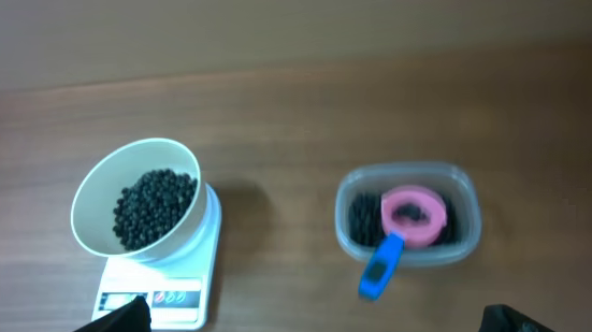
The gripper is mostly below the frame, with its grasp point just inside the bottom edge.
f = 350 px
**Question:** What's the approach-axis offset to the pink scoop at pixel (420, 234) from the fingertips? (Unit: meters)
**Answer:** Approximately 0.262 m

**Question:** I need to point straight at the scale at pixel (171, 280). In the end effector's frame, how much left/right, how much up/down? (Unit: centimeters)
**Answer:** 19.5 cm to the left, then 22.1 cm down

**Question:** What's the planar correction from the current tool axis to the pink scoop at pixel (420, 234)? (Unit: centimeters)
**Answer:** 11.0 cm to the right, then 13.2 cm down

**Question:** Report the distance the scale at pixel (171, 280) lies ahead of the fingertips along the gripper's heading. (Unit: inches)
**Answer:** Approximately 11.4 in

